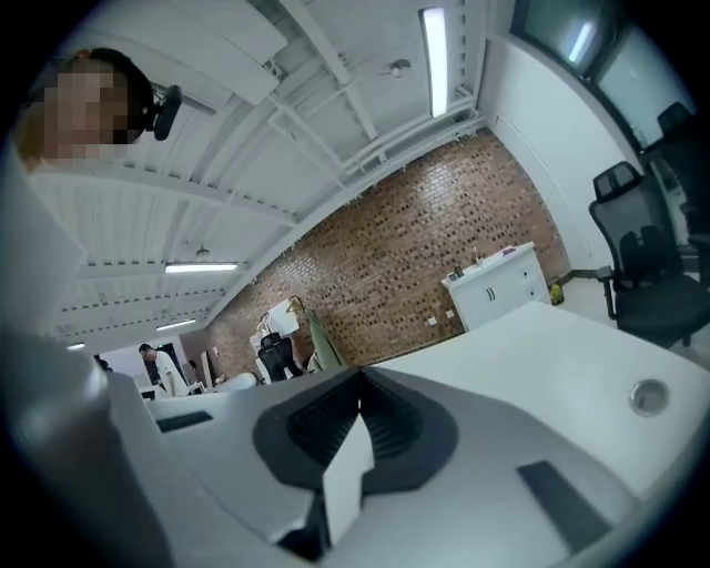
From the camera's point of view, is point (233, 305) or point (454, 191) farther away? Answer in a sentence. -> Ranking point (454, 191) and point (233, 305) by depth, the farther comes out as point (233, 305).
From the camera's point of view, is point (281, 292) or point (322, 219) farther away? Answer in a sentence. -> Ranking point (322, 219) and point (281, 292) by depth, the farther comes out as point (281, 292).
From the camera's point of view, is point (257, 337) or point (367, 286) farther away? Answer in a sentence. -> Ranking point (367, 286) and point (257, 337) by depth, the farther comes out as point (257, 337).
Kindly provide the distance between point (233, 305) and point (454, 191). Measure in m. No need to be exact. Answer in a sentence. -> The vector from point (233, 305) to point (454, 191) has a length of 4.9 meters.
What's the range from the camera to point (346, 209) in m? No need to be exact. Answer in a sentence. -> The estimated depth of point (346, 209) from the camera is 2.3 meters.
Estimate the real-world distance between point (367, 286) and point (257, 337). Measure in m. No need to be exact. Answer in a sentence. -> distance from point (367, 286) to point (257, 337) is roughly 2.4 meters
